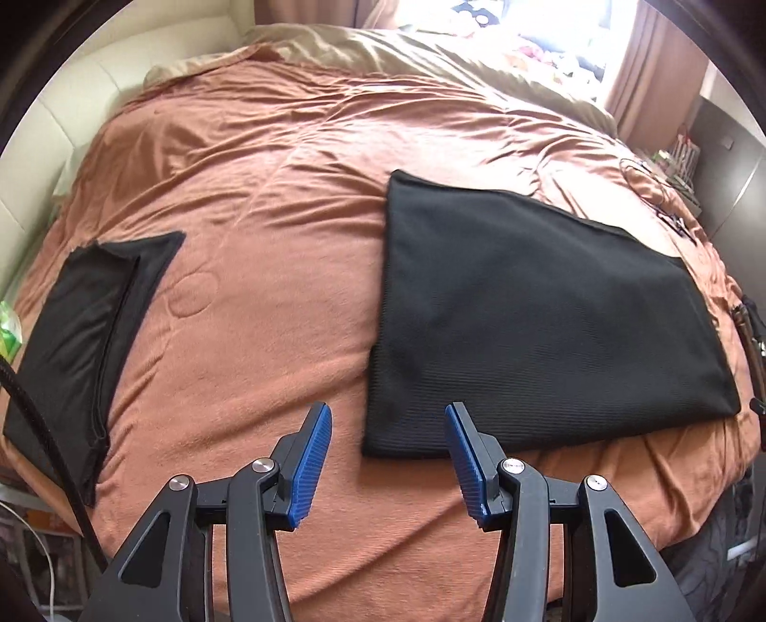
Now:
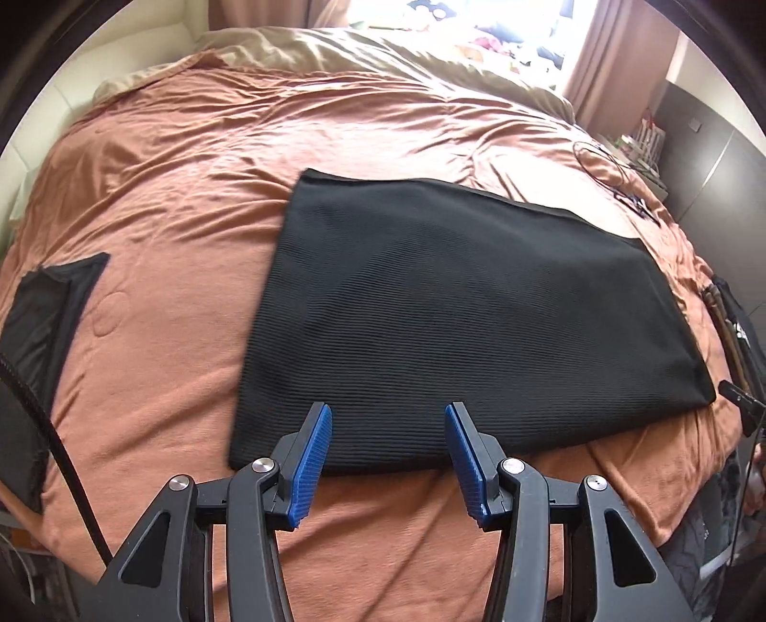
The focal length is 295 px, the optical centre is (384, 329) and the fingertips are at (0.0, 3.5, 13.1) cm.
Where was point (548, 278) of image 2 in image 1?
[613, 291]
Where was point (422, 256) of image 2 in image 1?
[516, 264]
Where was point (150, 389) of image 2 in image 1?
[253, 374]
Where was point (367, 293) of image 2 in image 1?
[478, 294]
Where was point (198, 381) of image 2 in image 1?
[317, 368]
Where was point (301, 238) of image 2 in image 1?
[410, 237]
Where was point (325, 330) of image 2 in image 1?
[448, 325]
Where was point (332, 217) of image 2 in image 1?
[432, 219]
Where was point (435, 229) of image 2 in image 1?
[522, 240]
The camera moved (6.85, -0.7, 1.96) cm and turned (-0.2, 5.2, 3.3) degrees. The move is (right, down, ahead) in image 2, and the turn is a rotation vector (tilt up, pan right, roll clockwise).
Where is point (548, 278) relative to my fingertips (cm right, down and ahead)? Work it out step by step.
Same point in image 1: (613, 291)
Lens distortion: too large to triangulate
Depth by eye ~ 26.5 cm
Right of the camera ~ 16.9 cm
Down from the camera ~ -5.3 cm
From the fingertips = (right, down, depth) - fingertips = (16.9, -5.3, 26.5) - (0.0, 3.5, 13.1) = (16.9, -8.8, 13.4) cm
Would closing now pinch that exact spot? no
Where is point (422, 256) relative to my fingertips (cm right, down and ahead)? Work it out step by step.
Same point in image 1: (516, 264)
Lens distortion: too large to triangulate
Depth by eye ~ 25.5 cm
Right of the camera ~ 3.4 cm
Down from the camera ~ -6.5 cm
From the fingertips = (right, down, depth) - fingertips = (3.4, -6.5, 25.5) - (0.0, 3.5, 13.1) = (3.4, -10.0, 12.4) cm
Would closing now pinch that exact spot? no
